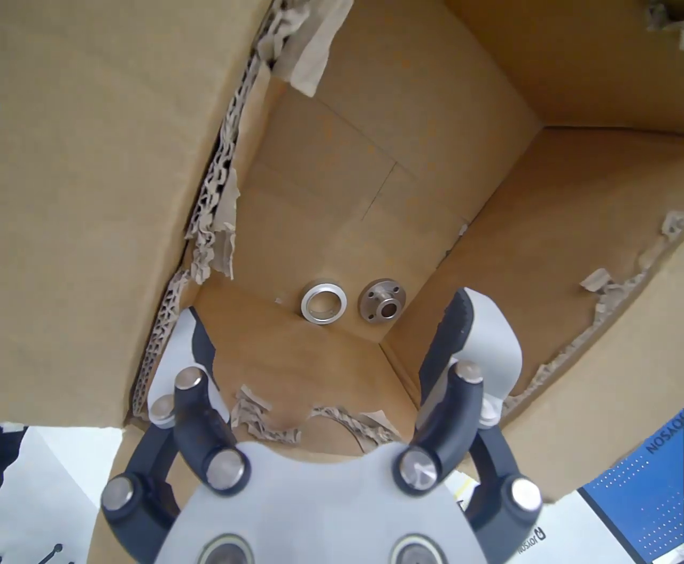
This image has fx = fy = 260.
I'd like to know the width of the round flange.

Edge to edge, the round flange spans 2.2 inches.

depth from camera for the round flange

The round flange appears at a camera distance of 11.1 inches.

